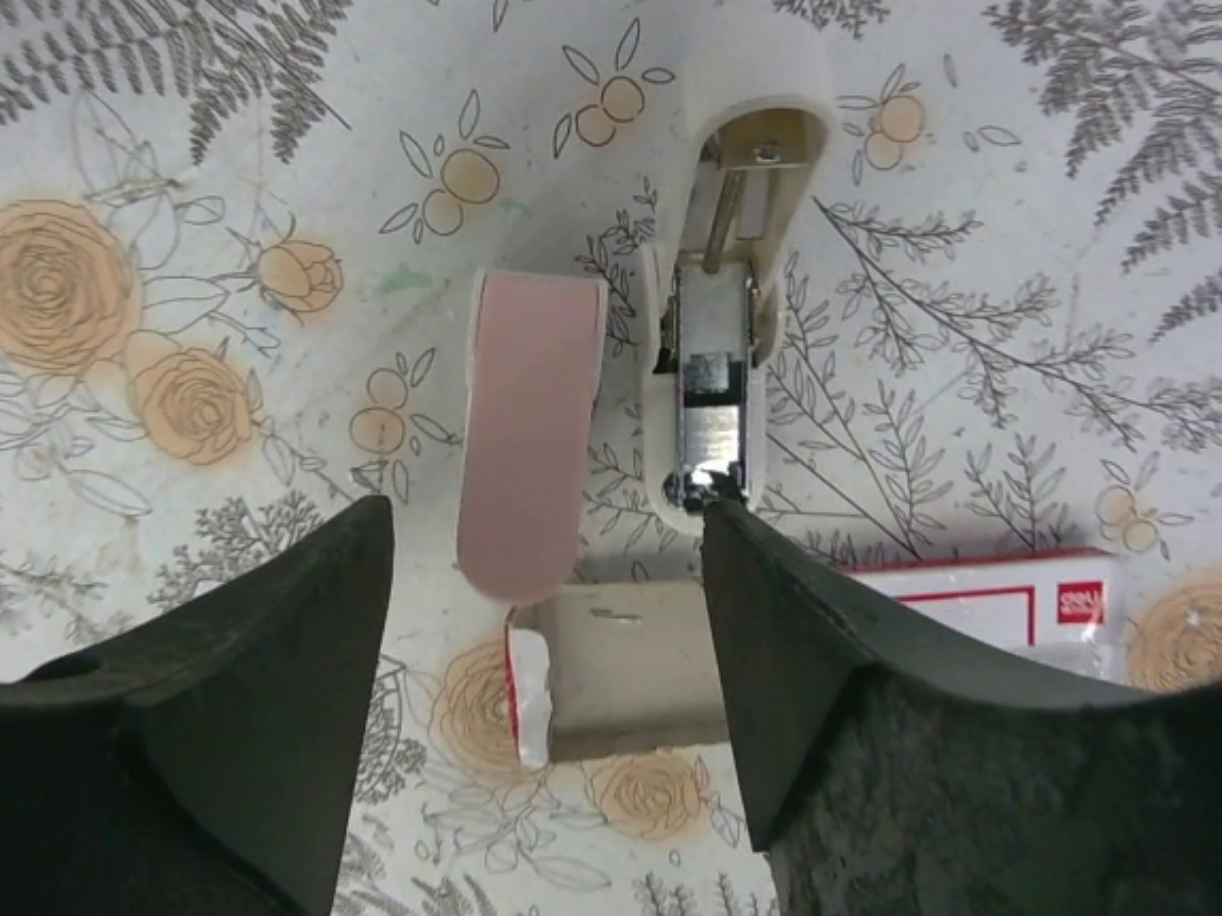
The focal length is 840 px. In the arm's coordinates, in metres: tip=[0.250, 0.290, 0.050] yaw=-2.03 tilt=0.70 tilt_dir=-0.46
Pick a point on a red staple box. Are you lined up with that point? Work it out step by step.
Red staple box: pixel (999, 594)
Going straight down, the gripper lands at: (545, 519)
Error right in the picture ~ 0.103 m
Error up in the picture ~ -0.027 m
Picture right, in the arm's axes = (cos(yaw), sin(yaw)) = (cos(-2.03), sin(-2.03)) = (-0.443, -0.896)
Picture up, in the arm's axes = (-sin(yaw), cos(yaw)) = (0.896, -0.443)
Move = error right * picture right + error up * picture up = 0.103 * (-0.443, -0.896) + (-0.027) * (0.896, -0.443) = (-0.070, -0.080) m
Goal = tip + move = (0.250, 0.290) + (-0.070, -0.080) = (0.180, 0.210) m
Length of the move = sqrt((-0.070)**2 + (-0.080)**2) = 0.106 m
Lined up (within 0.02 m)? 0.106 >= 0.02, so no
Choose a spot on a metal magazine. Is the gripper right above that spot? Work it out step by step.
Metal magazine: pixel (723, 351)
Going straight down, the gripper lands at: (545, 519)
Error right in the picture ~ 0.036 m
Error up in the picture ~ 0.028 m
Picture right, in the arm's axes = (cos(yaw), sin(yaw)) = (cos(-2.03), sin(-2.03)) = (-0.443, -0.896)
Picture up, in the arm's axes = (-sin(yaw), cos(yaw)) = (0.896, -0.443)
Move = error right * picture right + error up * picture up = 0.036 * (-0.443, -0.896) + 0.028 * (0.896, -0.443) = (0.009, -0.045) m
Goal = tip + move = (0.250, 0.290) + (0.009, -0.045) = (0.259, 0.245) m
Length of the move = sqrt(0.009**2 + (-0.045)**2) = 0.046 m
Lined up (within 0.02 m)? 0.046 >= 0.02, so no
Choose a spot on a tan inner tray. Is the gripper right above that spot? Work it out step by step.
Tan inner tray: pixel (681, 693)
Going straight down, the gripper lands at: (545, 519)
Error right in the picture ~ 0.032 m
Error up in the picture ~ -0.059 m
Picture right, in the arm's axes = (cos(yaw), sin(yaw)) = (cos(-2.03), sin(-2.03)) = (-0.443, -0.896)
Picture up, in the arm's axes = (-sin(yaw), cos(yaw)) = (0.896, -0.443)
Move = error right * picture right + error up * picture up = 0.032 * (-0.443, -0.896) + (-0.059) * (0.896, -0.443) = (-0.067, -0.003) m
Goal = tip + move = (0.250, 0.290) + (-0.067, -0.003) = (0.183, 0.287) m
Length of the move = sqrt((-0.067)**2 + (-0.003)**2) = 0.067 m
Lined up (within 0.02 m)? 0.067 >= 0.02, so no
